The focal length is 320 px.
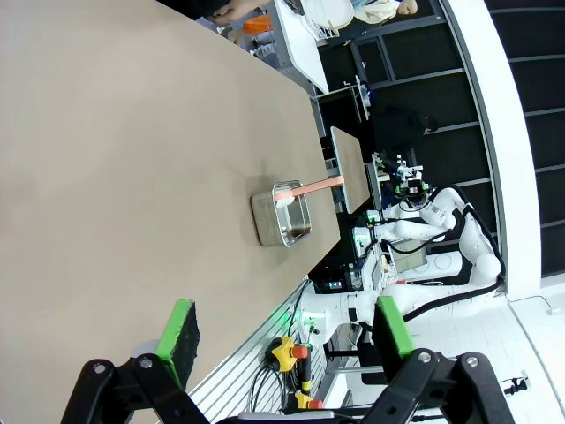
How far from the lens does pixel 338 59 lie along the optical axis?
14.188 ft

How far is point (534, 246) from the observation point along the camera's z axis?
376.2 cm

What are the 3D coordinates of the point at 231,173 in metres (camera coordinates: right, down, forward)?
(-0.090, -0.079, 0.572)

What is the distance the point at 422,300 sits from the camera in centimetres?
89.0

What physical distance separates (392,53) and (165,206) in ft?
15.71

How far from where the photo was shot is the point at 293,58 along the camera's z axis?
3.767ft

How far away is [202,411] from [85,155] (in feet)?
1.78

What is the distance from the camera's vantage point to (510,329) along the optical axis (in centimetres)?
313.3

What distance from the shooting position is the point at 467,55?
368.9 cm

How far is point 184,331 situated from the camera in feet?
0.40

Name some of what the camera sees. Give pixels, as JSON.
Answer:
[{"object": "pan", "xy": [282, 216]}]

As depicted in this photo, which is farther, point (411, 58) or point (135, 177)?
point (411, 58)

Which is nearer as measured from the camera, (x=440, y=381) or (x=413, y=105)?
(x=440, y=381)

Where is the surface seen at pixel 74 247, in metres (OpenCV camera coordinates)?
(-0.204, 0.030, 0.269)

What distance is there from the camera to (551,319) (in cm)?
288.2

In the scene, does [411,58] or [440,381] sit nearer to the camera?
[440,381]

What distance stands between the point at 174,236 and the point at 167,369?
0.33 meters

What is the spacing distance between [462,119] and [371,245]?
3.20 metres
